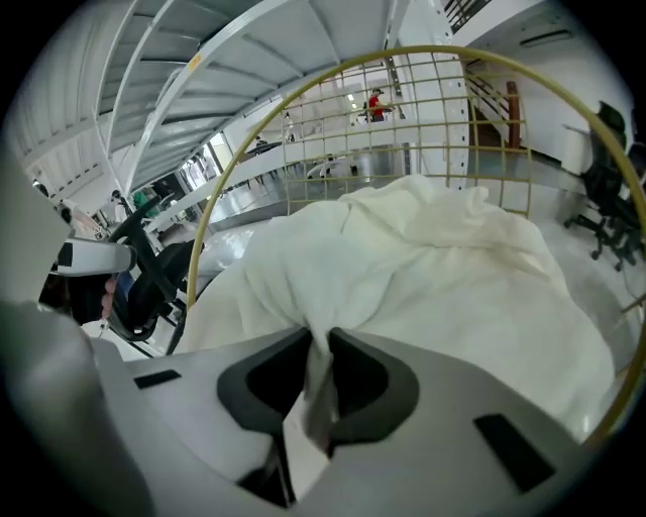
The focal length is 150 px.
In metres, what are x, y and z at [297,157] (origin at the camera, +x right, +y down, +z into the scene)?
(-0.064, -0.260, 0.345)

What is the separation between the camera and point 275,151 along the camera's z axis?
354 mm

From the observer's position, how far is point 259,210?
1.280 m

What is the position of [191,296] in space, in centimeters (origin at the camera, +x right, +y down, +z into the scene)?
(-19.7, 5.6, 18.6)

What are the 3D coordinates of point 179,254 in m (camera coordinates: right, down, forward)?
(-0.619, -0.017, 0.521)

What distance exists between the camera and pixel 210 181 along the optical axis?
0.447 metres

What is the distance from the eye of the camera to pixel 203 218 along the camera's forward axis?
0.222 m

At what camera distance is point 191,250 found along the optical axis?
1.844 feet

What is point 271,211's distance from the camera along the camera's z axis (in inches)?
49.57

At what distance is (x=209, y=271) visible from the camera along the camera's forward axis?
981 mm

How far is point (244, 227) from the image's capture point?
135.8cm

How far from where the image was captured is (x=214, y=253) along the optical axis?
1150 millimetres
